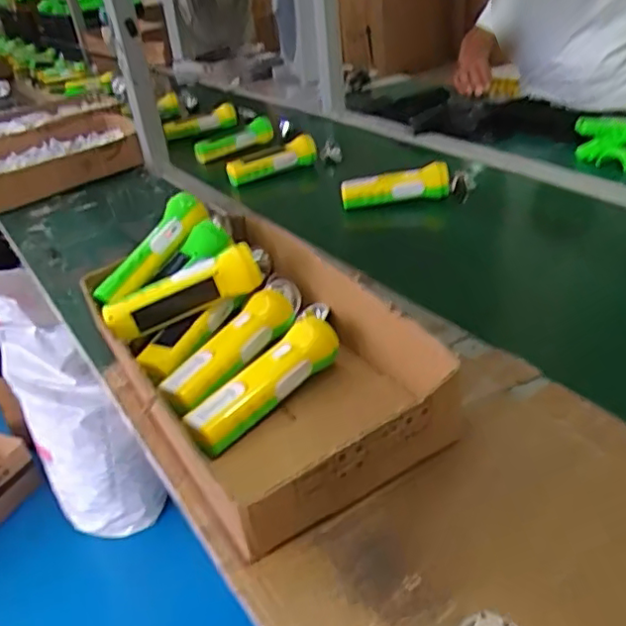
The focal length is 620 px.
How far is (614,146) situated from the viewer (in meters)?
1.018

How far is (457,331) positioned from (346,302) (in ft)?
0.430

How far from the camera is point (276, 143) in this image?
1.191 meters

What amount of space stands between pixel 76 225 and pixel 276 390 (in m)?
0.636

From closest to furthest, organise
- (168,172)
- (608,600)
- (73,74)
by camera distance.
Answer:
(608,600) < (168,172) < (73,74)

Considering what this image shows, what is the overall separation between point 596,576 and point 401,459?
0.507 ft

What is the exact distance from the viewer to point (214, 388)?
564 mm

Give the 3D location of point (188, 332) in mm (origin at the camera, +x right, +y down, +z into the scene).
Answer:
(-129, 20, 648)

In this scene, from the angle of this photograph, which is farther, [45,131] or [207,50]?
[207,50]

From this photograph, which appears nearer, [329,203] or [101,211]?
[101,211]

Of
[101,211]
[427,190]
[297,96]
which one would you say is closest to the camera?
[427,190]

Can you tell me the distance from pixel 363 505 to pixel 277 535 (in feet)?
0.239

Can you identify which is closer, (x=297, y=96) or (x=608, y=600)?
(x=608, y=600)

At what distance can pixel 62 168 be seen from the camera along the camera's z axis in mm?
1145

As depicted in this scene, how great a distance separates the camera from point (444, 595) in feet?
1.363

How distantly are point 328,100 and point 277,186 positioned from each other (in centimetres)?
61.6

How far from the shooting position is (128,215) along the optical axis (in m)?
1.061

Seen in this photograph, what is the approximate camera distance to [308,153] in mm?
1133

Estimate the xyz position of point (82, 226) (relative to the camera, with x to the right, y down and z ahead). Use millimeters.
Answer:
(-381, -143, 1030)

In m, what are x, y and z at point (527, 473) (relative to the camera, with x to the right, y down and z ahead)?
(0.168, 0.126, 0.489)

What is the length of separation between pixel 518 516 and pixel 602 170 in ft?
2.522

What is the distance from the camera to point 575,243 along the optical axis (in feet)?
5.966

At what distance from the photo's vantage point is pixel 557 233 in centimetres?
177.3
